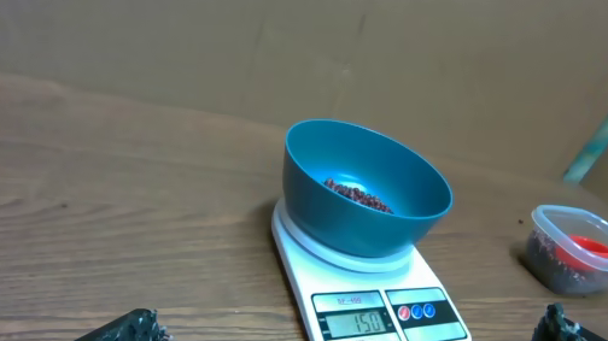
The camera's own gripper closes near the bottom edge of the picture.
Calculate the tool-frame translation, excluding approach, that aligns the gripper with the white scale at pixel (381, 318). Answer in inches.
right 1.0; down 6.5
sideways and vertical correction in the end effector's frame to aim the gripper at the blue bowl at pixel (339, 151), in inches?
left 0.6; down 3.1
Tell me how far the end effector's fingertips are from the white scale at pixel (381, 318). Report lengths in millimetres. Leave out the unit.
244
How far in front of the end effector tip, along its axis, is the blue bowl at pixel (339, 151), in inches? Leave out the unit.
13.6
